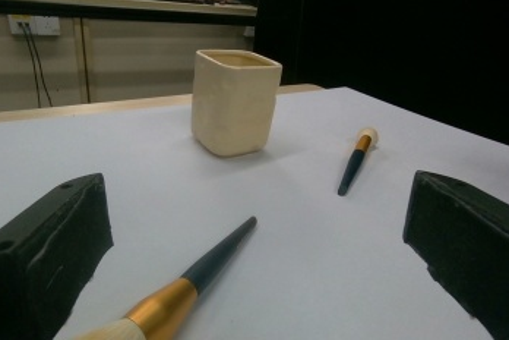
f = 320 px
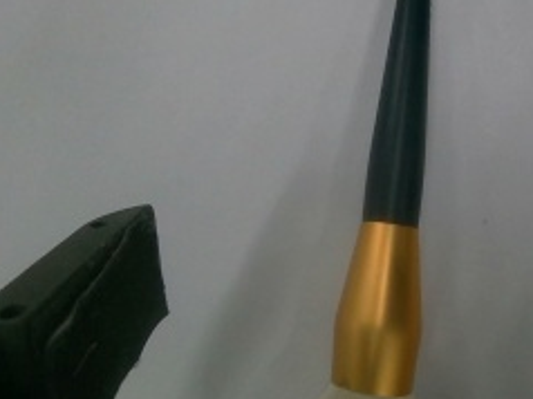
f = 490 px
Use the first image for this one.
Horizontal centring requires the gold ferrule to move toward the right.
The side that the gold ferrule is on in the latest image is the right.
